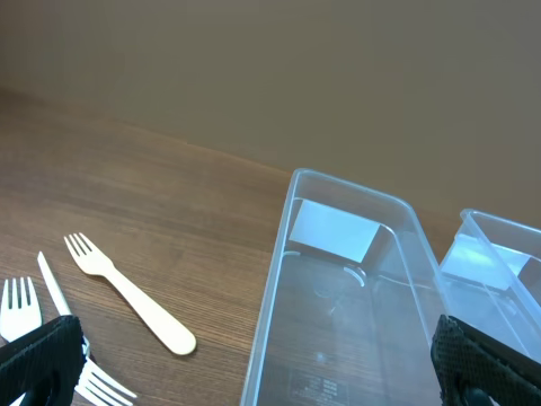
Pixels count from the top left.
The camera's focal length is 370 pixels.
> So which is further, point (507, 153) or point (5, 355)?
point (507, 153)
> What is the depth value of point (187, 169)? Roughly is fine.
54 cm
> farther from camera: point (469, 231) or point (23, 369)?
point (469, 231)
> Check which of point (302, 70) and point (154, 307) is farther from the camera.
point (302, 70)
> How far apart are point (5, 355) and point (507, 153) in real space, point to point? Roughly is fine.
68 cm
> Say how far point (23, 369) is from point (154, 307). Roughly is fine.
24 cm
